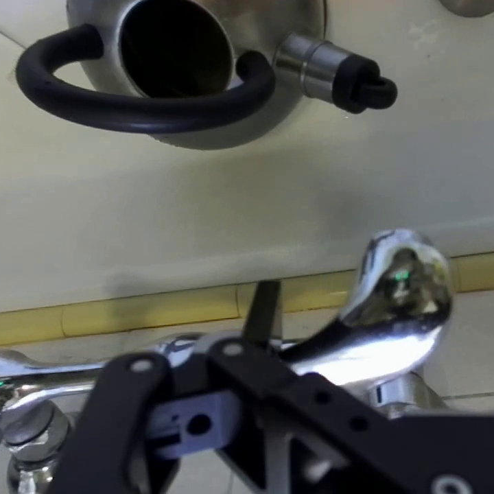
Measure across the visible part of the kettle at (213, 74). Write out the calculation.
True size ≈ 20.7 cm
Endpoints: (16, 74), (380, 74)
Size in pixels = 380 - 16 = 364 px
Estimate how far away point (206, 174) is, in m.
0.49
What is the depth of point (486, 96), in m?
0.46
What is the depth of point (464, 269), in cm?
38.8
